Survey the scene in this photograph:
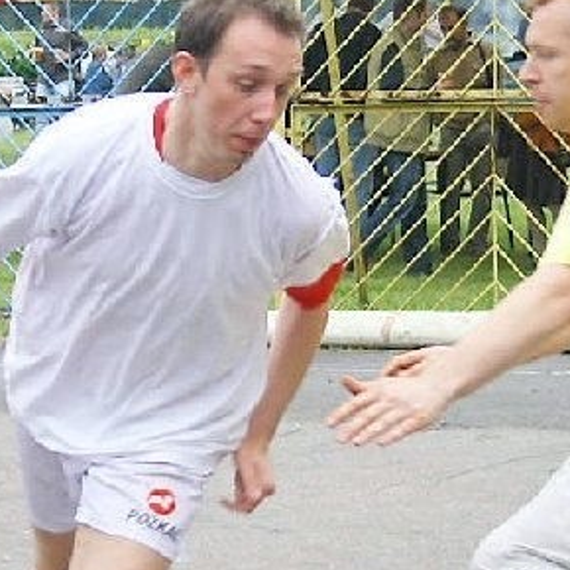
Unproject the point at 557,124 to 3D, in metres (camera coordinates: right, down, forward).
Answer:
(0.51, -0.30, 4.80)

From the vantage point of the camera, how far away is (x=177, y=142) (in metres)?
4.88

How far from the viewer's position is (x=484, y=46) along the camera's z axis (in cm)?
1840

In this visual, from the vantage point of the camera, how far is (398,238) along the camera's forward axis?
17.7 meters

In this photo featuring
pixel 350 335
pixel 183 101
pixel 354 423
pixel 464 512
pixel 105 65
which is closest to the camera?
pixel 354 423

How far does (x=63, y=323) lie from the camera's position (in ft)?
16.4

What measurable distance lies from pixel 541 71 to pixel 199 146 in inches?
26.2

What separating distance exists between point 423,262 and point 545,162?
1.22m

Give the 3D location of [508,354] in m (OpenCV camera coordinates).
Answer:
(0.38, 0.12, 4.29)

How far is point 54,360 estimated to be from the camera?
5.03 meters

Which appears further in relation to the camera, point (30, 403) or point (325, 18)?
point (325, 18)

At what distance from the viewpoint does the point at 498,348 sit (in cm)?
428

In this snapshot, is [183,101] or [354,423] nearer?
[354,423]

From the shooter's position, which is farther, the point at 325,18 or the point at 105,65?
the point at 105,65

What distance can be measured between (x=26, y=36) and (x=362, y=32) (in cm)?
607

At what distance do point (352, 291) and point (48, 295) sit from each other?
35.3ft

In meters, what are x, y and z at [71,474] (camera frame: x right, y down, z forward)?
(-0.42, 0.38, 5.06)

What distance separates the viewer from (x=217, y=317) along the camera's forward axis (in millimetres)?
4987

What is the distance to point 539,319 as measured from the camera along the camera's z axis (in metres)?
4.33

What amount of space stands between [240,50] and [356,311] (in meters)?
10.0

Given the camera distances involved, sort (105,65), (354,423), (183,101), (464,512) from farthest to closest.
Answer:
(105,65), (464,512), (183,101), (354,423)

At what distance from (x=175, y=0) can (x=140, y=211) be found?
58.2ft

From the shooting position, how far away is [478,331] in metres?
4.29
